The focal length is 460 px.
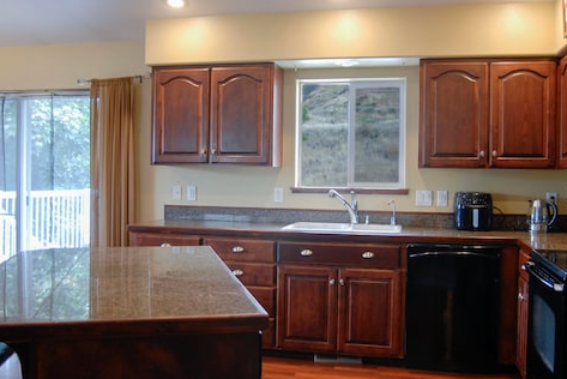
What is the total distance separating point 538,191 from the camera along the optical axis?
321cm

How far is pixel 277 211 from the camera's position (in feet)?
11.8

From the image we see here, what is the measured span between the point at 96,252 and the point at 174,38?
1.94 m

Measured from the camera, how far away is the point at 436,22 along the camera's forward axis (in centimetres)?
304

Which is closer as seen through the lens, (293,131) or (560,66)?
(560,66)

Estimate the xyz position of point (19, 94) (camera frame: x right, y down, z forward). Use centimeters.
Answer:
(-231, -84, 408)

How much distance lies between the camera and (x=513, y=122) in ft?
9.68

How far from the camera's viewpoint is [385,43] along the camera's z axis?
3.10 meters

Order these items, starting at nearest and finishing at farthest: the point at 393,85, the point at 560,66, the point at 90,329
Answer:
1. the point at 90,329
2. the point at 560,66
3. the point at 393,85

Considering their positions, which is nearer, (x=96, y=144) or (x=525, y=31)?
(x=525, y=31)

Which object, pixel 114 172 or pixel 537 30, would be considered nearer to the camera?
pixel 537 30

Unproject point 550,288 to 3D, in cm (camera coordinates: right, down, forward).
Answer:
(113, 42, 195)

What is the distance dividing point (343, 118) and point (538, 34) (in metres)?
1.41

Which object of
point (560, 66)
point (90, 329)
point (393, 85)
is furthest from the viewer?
point (393, 85)

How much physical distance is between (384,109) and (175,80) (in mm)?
1565

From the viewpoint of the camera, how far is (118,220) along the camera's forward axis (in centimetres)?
375

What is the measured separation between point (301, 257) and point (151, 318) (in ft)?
6.31

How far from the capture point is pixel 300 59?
3222 millimetres

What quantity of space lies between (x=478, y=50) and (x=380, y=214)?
1300 mm

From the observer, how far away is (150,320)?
43.8 inches

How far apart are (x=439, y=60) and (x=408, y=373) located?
2.02m

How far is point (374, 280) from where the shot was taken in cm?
290

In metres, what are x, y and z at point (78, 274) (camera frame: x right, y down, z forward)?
(-0.71, 0.29, 1.62)
